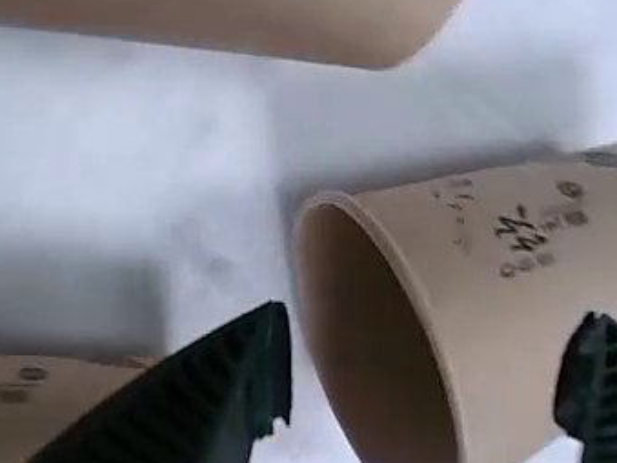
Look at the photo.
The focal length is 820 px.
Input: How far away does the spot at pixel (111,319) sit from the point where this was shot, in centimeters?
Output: 21.6 centimeters
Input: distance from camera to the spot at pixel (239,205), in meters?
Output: 0.222 meters
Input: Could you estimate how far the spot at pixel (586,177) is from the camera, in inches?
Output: 8.6 inches
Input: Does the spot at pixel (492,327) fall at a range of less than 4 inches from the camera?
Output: no
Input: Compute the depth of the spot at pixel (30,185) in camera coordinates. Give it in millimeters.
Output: 198 millimeters
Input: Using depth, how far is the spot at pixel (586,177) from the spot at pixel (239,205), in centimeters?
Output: 9.2 centimeters
